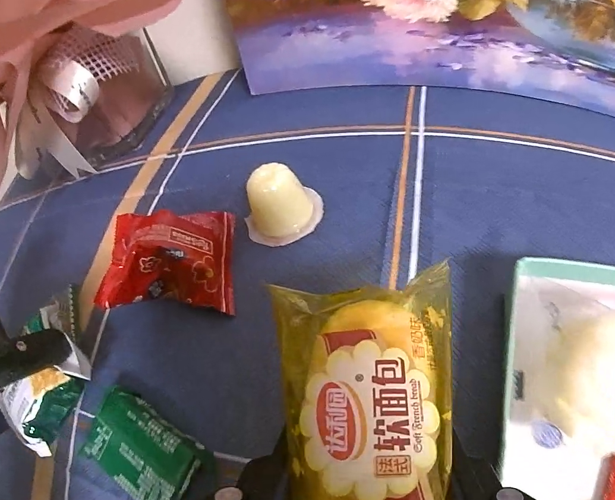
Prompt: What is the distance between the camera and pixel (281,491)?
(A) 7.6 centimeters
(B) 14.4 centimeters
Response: (A)

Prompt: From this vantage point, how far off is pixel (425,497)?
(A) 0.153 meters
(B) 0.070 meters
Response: (B)

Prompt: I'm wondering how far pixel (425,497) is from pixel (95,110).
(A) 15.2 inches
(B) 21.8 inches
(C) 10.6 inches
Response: (A)

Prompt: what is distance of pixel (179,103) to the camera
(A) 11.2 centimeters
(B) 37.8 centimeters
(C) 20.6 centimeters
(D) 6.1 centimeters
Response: (B)

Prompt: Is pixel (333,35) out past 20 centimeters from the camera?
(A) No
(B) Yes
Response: (B)

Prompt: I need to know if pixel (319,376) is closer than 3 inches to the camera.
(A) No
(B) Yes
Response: (A)

